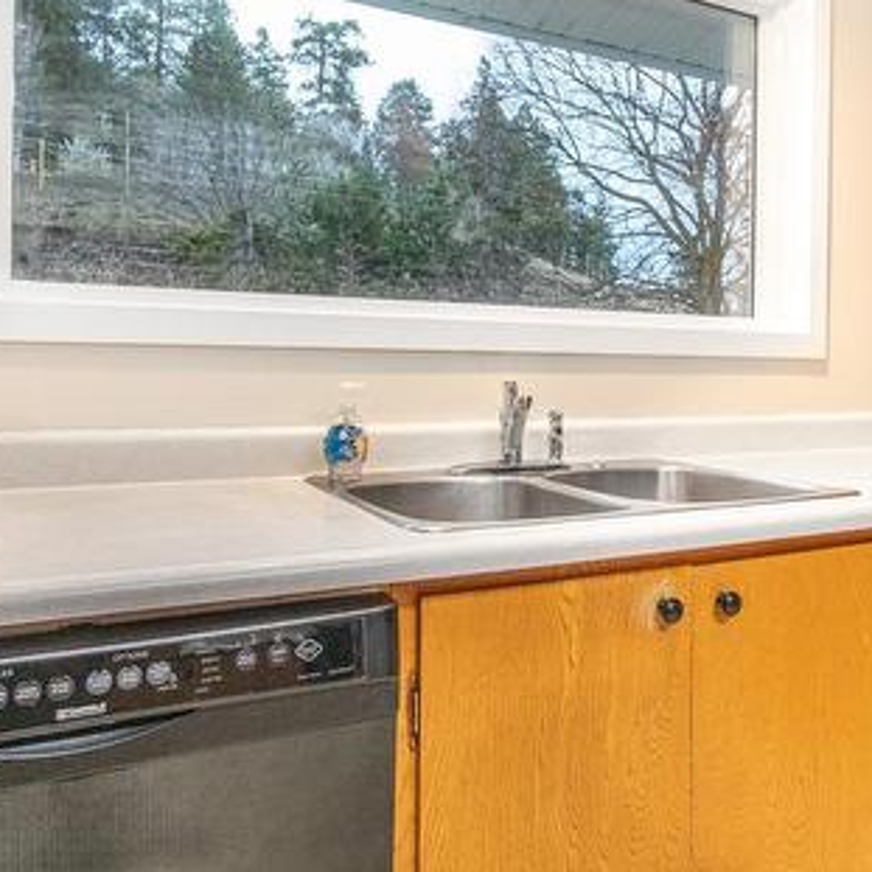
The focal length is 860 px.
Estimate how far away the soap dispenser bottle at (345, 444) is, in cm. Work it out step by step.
Edge pixels: (345, 404), (345, 484)
True span ~ 14.2 cm
Apparent span = 484 - 404 = 80 px
Distance from the camera = focal length * true span / apparent span = 860 * 14.2 / 80 = 152.7 cm
